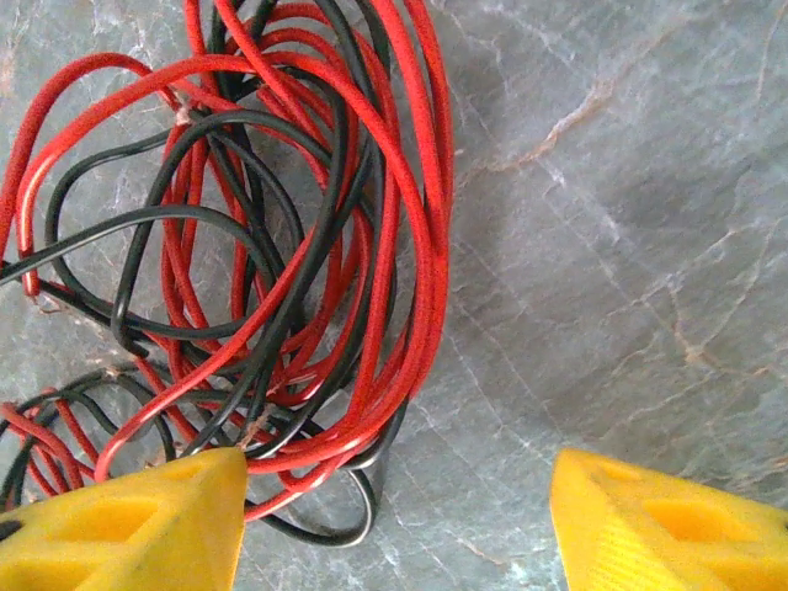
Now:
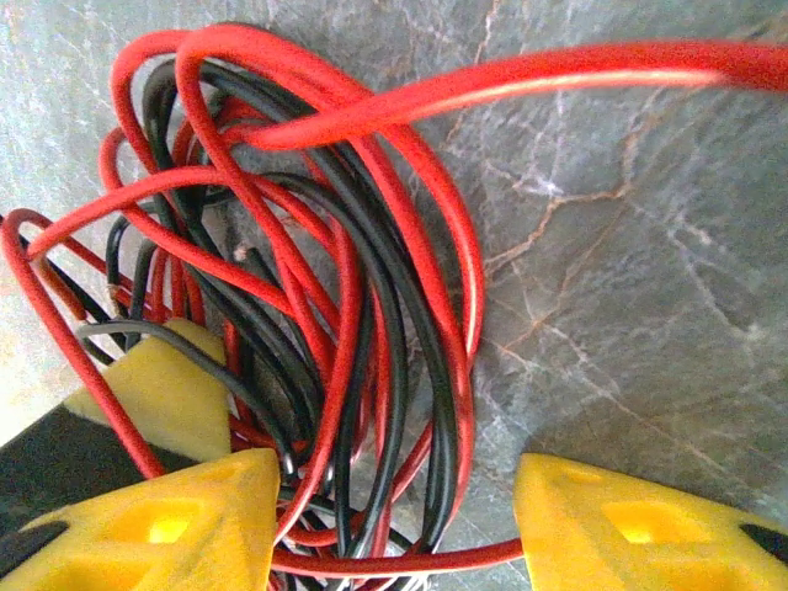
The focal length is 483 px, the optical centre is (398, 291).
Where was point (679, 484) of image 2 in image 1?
moved
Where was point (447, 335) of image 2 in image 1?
moved
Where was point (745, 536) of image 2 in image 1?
on the gripper
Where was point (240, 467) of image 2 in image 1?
on the gripper
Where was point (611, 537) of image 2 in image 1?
on the gripper
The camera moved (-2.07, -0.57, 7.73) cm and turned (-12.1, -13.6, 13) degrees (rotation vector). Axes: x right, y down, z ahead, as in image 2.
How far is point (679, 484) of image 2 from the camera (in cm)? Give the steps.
Same point in image 1: it moved, so can't triangulate
Estimated depth ≈ 7.2 cm
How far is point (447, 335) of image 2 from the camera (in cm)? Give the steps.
Same point in image 1: it moved, so can't triangulate
Estimated depth ≈ 7.9 cm
